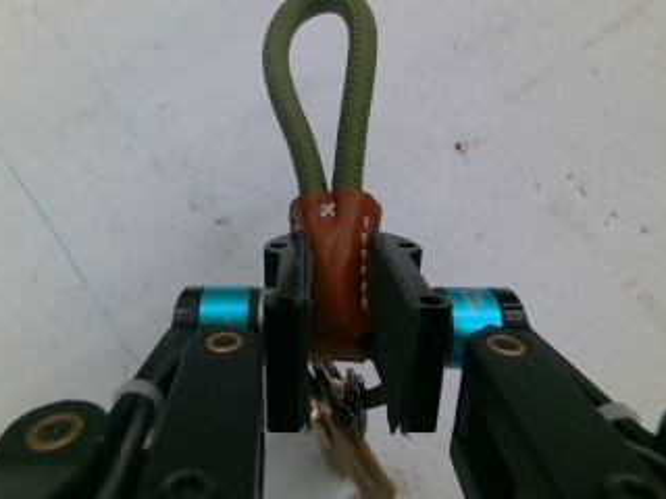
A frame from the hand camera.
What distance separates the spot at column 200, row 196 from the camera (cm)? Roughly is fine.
Roughly 20 cm.
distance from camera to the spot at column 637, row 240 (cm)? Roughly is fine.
Roughly 21 cm.
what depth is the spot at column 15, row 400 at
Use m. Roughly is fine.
Roughly 0.17 m.
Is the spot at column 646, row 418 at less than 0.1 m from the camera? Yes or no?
No.
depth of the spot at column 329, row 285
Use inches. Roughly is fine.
Roughly 4 in.
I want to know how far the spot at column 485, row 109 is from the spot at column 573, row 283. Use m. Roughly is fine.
Roughly 0.09 m.
